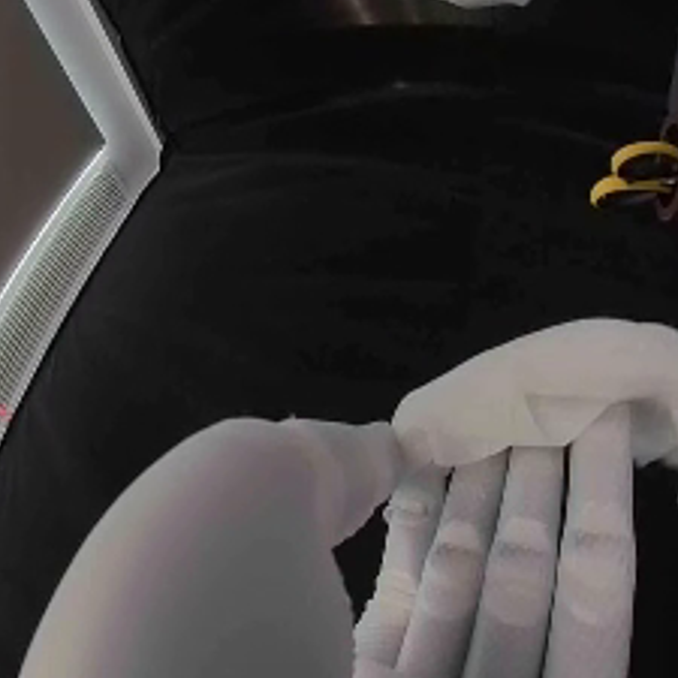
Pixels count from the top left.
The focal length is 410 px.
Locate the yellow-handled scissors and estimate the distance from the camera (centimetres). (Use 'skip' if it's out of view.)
(634, 179), 32.4 centimetres
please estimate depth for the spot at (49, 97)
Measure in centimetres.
117.9 centimetres
